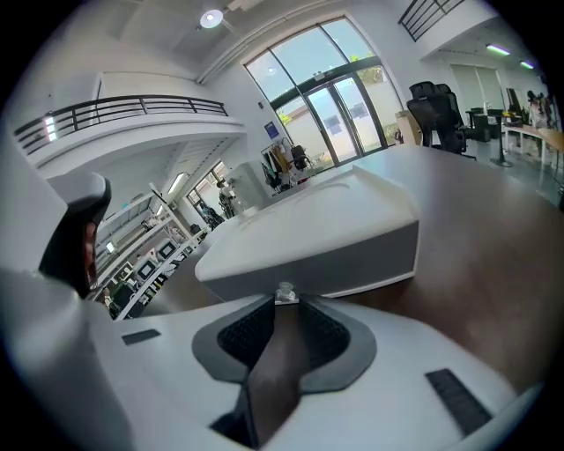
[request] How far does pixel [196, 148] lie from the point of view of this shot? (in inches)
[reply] 116 in.
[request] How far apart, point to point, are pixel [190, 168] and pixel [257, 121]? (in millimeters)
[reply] approx 2862 mm
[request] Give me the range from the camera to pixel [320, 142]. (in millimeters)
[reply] That's 3685 mm.
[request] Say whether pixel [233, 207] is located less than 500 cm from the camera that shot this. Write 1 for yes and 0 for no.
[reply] 1
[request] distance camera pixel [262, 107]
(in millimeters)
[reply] The camera is 3092 mm from pixel [262, 107].
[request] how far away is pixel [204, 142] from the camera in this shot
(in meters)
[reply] Approximately 2.94 m.
